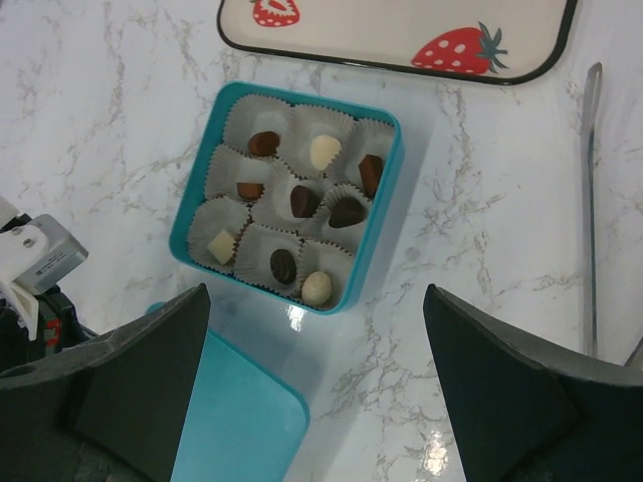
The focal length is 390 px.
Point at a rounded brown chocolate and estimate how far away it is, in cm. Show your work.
Location: (282, 261)
Opposite edges: (283, 249), (283, 284)
Size in the image = 284 - 249 = 35 px
Physical size ≈ 3.5 cm
Distance from the camera = focal length · physical size / size in the image = 390 · 3.5 / 35 = 39.0 cm
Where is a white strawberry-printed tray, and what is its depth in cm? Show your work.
Location: (483, 40)
Opposite edges: (227, 42), (566, 42)
Size in the image = 566 - 227 = 339 px
Physical size ≈ 33.1 cm
Distance from the camera = focal length · physical size / size in the image = 390 · 33.1 / 339 = 38.1 cm
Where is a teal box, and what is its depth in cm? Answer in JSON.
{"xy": [233, 90], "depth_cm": 38.8}
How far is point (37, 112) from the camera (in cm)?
52.5
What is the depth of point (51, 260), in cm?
25.0
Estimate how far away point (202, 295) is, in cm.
14.2
